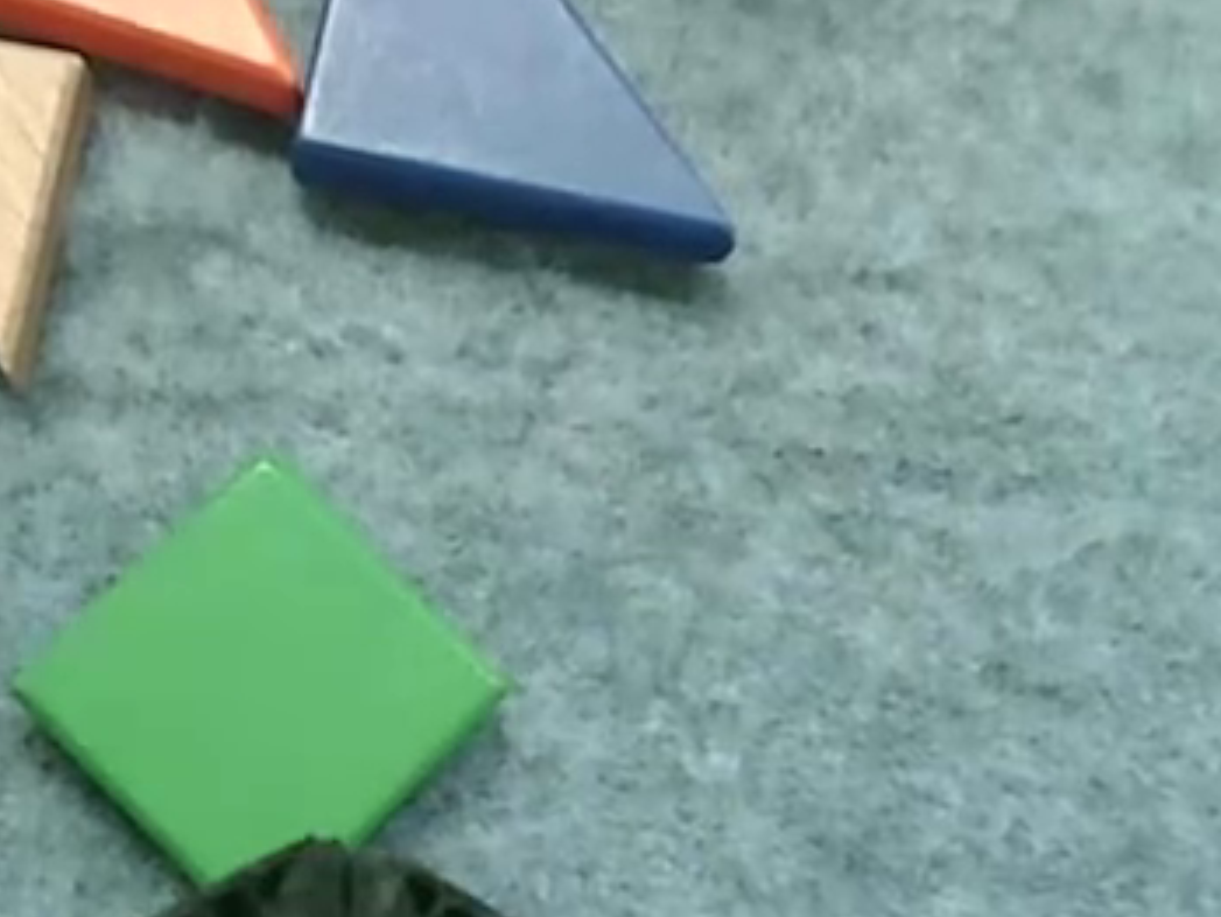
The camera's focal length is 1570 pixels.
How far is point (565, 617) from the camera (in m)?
0.170
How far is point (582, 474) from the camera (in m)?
0.172
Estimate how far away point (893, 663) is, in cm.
17.2
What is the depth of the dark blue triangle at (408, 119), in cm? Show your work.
Real size ~ 3.4 cm
Endpoints: (317, 188), (569, 0)
Size in pixels = sqrt((569 - 317)**2 + (188 - 0)**2) = 314 px
Depth = focal length * real size / size in pixels = 1570 * 3.4 / 314 = 17.0 cm
